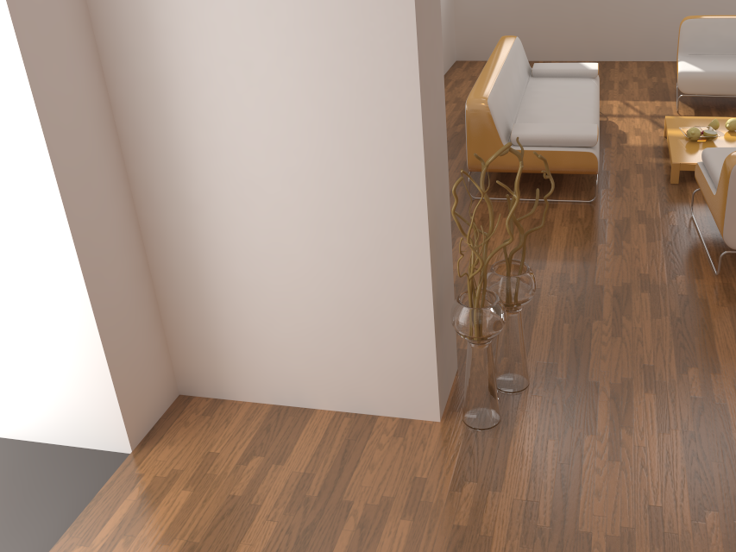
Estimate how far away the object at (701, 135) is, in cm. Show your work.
Edge pixels: (681, 131), (718, 131)
Real span ≈ 25.4 cm
Apparent span = 718 - 681 = 37 px
Focal length ≈ 770 px
Distance from the camera = focal length × real span / apparent span = 770 × 25.4 / 37 = 528.6 cm
